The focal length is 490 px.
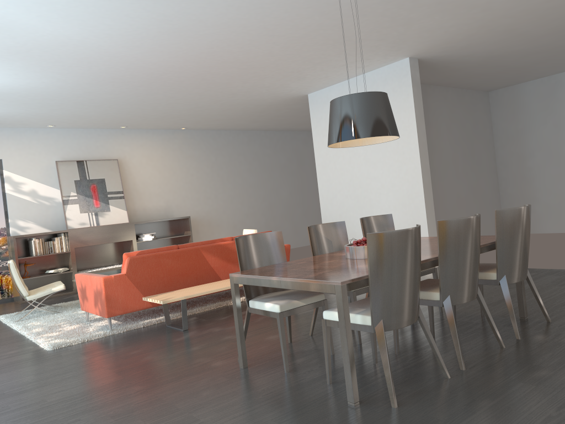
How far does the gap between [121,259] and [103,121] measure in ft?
8.75

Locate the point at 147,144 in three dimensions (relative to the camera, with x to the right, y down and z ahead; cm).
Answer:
(-294, -138, 1067)

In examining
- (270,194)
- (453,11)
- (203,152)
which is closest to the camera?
(453,11)

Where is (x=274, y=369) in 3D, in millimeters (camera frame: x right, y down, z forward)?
(-58, 1174, 3563)

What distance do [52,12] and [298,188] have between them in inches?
366

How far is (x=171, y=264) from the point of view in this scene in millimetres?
5628

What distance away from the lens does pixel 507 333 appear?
3.80m

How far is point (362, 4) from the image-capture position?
16.6ft

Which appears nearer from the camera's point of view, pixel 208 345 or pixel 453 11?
pixel 208 345

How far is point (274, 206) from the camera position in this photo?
1276 centimetres

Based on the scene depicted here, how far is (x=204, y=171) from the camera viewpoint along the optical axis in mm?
11529

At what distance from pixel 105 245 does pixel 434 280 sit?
23.5 ft

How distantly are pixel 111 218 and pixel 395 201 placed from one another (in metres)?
5.58

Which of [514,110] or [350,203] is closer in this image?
[350,203]

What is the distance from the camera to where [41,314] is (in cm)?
683

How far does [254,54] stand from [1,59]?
2927 mm

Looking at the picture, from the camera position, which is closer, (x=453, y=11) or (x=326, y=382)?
(x=326, y=382)

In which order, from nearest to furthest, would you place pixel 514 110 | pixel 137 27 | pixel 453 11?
pixel 137 27 < pixel 453 11 < pixel 514 110

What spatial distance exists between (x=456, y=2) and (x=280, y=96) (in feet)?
13.4

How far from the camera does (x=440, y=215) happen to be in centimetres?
929

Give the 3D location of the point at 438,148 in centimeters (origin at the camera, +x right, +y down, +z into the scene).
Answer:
(301, -114, 940)

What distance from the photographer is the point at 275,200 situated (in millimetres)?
12778

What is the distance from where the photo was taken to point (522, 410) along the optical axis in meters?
2.50
